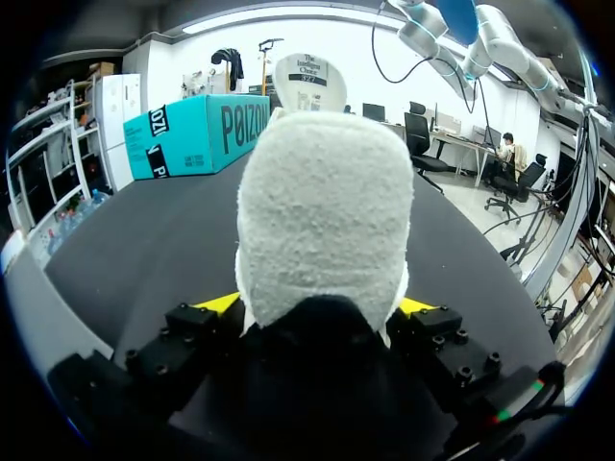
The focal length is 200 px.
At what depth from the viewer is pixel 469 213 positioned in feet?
5.841

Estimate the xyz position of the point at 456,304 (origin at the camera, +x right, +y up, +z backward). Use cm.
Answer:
(11.7, -6.4, -12.4)

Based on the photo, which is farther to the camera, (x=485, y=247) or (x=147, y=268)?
(x=485, y=247)

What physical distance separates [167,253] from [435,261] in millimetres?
265

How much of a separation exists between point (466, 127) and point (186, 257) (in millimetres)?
4263

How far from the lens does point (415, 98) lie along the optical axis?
95.80 inches

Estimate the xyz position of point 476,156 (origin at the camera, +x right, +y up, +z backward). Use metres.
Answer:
(3.016, 1.284, -2.640)

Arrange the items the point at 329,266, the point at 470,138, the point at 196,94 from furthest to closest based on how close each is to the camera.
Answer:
the point at 470,138 > the point at 196,94 > the point at 329,266

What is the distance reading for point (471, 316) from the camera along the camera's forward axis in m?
0.112

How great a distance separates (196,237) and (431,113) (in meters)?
3.372

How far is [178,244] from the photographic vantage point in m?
0.177

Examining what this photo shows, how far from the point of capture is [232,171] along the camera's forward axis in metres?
0.363

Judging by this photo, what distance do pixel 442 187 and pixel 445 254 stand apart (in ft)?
9.179

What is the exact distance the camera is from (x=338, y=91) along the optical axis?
13.4cm

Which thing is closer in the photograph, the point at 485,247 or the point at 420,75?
the point at 485,247

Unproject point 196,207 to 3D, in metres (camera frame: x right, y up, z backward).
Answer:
(-0.155, 0.024, -0.241)

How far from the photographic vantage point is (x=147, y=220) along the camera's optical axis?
21.3cm

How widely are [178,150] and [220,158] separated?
9.5 centimetres

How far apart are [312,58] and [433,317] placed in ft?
0.605

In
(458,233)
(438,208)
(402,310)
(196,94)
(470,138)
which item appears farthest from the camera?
(470,138)

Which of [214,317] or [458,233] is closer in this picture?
[214,317]

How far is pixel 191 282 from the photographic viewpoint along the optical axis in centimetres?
13.9

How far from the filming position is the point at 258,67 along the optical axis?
2093mm
